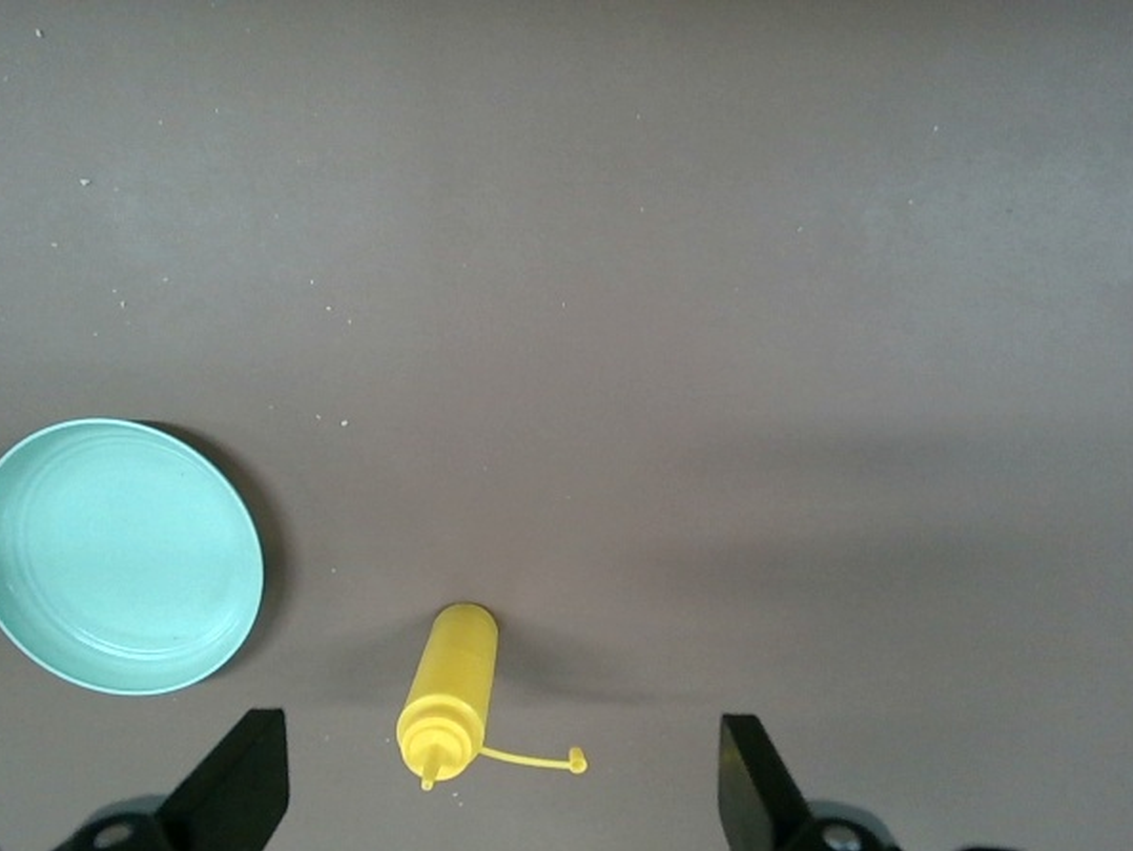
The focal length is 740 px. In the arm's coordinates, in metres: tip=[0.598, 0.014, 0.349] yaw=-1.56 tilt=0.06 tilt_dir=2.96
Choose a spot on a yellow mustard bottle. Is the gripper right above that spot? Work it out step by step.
Yellow mustard bottle: pixel (451, 691)
Spot straight below the gripper: (545, 456)
Error right in the image ≈ -0.049 m
Error up in the image ≈ -0.103 m
Image right, in the arm's axes = (cos(yaw), sin(yaw)) = (cos(-1.56), sin(-1.56)) = (0.011, -1.000)
Image up, in the arm's axes = (-sin(yaw), cos(yaw)) = (1.000, 0.011)
Move = error right · image right + error up · image up = -0.049 · (0.011, -1.000) + (-0.103) · (1.000, 0.011) = (-0.104, 0.048) m
New position = tip + move = (0.598, 0.014) + (-0.104, 0.048) = (0.494, 0.062) m
Length of the move = √((-0.104)² + 0.048²) = 0.115 m
Lined up (within 0.02 m)? 0.115 ≥ 0.02, so no
